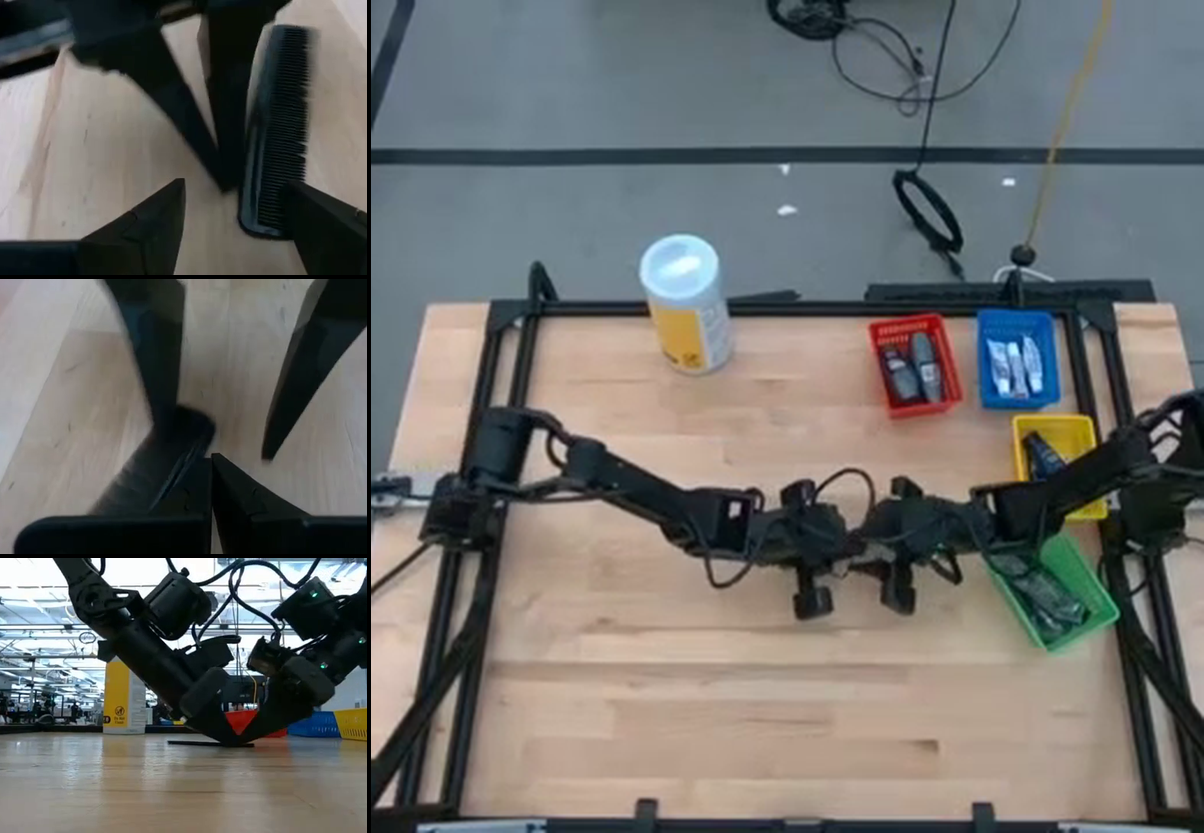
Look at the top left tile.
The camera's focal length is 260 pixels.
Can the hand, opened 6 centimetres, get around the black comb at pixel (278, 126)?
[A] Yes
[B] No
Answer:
A
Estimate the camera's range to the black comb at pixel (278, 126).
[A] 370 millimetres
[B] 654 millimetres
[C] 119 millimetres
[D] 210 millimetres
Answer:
C
